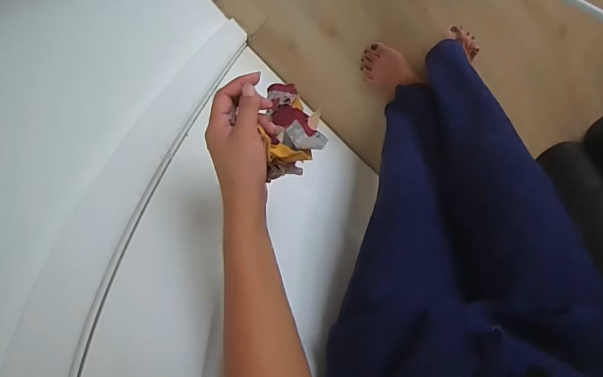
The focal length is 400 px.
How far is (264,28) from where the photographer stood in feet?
2.82

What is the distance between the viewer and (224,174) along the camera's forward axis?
0.37 meters

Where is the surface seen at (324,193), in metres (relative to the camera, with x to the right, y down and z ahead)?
(0.046, 0.010, 0.797)

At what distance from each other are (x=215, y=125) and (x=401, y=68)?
0.59 metres

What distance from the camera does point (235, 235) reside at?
1.209 feet

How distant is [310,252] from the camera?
2.242 feet

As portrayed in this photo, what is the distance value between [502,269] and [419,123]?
360 mm

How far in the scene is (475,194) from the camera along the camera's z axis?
508mm

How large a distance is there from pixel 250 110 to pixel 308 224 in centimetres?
37.7

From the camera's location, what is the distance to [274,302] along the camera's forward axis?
36.9 cm

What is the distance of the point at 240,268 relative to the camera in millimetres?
366

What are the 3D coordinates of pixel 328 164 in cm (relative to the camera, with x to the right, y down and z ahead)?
(5.9, -5.2, 87.5)

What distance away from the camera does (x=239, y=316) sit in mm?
357

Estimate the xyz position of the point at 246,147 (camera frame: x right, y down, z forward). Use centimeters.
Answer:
(-5.1, -3.6, 36.7)

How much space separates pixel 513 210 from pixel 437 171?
0.482 feet

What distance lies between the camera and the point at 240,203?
14.34 inches
